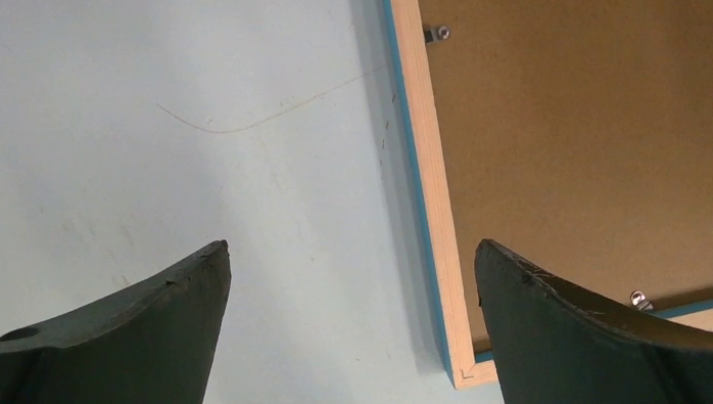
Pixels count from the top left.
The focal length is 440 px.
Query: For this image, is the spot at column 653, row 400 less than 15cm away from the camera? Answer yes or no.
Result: Yes.
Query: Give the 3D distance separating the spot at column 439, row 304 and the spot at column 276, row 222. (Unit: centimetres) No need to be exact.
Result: About 11cm.
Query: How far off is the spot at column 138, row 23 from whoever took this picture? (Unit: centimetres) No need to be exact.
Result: About 23cm.
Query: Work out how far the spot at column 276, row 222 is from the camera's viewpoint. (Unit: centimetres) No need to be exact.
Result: About 26cm.
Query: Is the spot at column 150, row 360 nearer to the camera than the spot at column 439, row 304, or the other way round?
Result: The spot at column 150, row 360.
